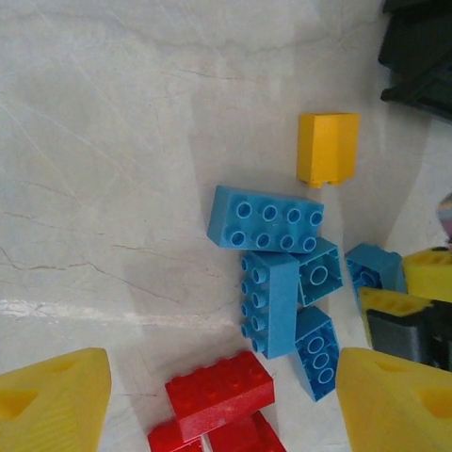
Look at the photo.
A curtain is lowered over the photo from its top edge. Which of the yellow brick at (327, 143) or the red lego at (222, 393) gets covered first?
the yellow brick
If the yellow brick at (327, 143) stays put and the red lego at (222, 393) is nudged sideways toward it, is the red lego at (222, 393) nudged left or right?
right
From the camera's viewpoint, on which side of the red lego at (222, 393) is the yellow brick at (327, 143) not located: right or left?
left
